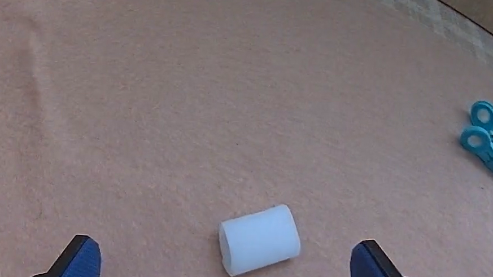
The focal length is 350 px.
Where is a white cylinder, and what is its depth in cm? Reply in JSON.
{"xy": [266, 237], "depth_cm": 12.8}
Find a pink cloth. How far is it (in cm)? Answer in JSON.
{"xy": [140, 87], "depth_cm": 15.6}
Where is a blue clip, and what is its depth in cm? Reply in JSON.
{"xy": [482, 138], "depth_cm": 16.6}
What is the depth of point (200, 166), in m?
0.15
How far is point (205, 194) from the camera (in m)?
0.14
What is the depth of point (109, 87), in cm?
15.4
